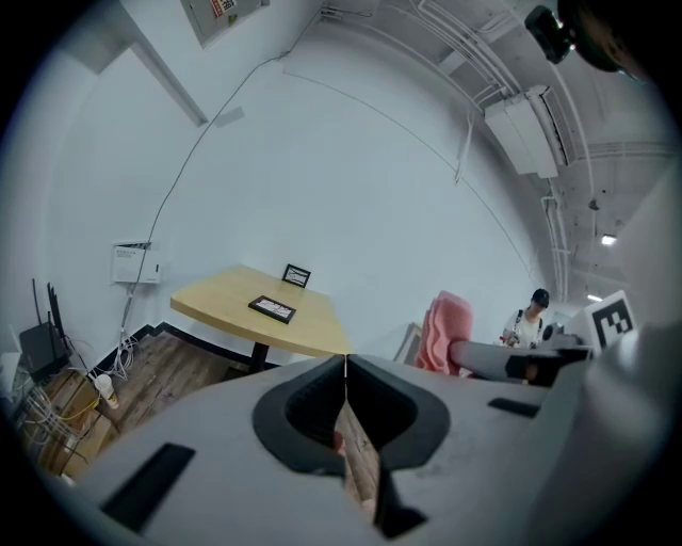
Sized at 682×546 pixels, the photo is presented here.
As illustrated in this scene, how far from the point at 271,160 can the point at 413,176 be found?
0.98 meters

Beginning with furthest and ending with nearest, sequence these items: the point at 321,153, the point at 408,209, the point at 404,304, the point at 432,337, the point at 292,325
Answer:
1. the point at 404,304
2. the point at 408,209
3. the point at 321,153
4. the point at 292,325
5. the point at 432,337

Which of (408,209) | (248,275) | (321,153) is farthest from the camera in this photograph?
(408,209)

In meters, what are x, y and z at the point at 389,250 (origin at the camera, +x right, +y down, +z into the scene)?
(0.329, -0.159, 1.072)

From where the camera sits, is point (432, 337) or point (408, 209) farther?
point (408, 209)

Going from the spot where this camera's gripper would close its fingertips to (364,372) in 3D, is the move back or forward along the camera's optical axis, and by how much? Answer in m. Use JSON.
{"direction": "back", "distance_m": 0.031}

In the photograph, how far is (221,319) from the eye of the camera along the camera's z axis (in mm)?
361

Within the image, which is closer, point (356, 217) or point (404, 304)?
point (356, 217)

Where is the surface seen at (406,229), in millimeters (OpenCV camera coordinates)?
(461, -308, 1074)

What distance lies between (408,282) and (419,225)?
429 millimetres

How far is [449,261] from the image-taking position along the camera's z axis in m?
1.21

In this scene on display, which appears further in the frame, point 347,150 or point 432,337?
point 347,150

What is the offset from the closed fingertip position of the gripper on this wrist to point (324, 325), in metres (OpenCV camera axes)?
(-0.075, 0.154, 0.501)

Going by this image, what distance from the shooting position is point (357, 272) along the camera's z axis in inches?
41.28

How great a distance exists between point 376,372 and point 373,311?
3.613 feet

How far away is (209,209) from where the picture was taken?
0.77 m

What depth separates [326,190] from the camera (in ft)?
2.99

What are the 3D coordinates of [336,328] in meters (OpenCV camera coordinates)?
(-0.021, 0.225, 0.624)

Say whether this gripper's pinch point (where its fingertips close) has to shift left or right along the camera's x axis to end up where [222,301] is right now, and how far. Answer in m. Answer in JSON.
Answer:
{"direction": "left", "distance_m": 0.384}

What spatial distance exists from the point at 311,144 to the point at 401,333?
151.5 cm

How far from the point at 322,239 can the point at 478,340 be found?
7.230ft

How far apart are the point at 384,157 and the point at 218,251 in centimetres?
123.5

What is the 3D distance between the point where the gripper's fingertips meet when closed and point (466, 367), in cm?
11.0

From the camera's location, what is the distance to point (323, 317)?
2.239ft

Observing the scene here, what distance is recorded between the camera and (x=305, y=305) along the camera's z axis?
0.73m

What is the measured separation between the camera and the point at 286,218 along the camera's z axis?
2.922 feet

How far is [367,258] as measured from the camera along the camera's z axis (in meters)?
1.05
